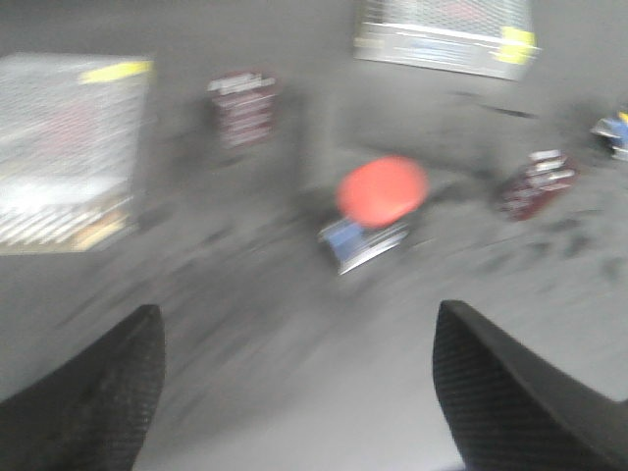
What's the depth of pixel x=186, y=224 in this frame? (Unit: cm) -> about 34.0 cm
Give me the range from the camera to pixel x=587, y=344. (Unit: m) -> about 0.322 m
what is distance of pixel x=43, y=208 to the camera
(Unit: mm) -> about 323 mm
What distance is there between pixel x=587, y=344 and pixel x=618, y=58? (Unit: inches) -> about 11.1 in
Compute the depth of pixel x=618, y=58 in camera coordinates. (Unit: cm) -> about 44.9 cm
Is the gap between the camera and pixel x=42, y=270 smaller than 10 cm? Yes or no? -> no
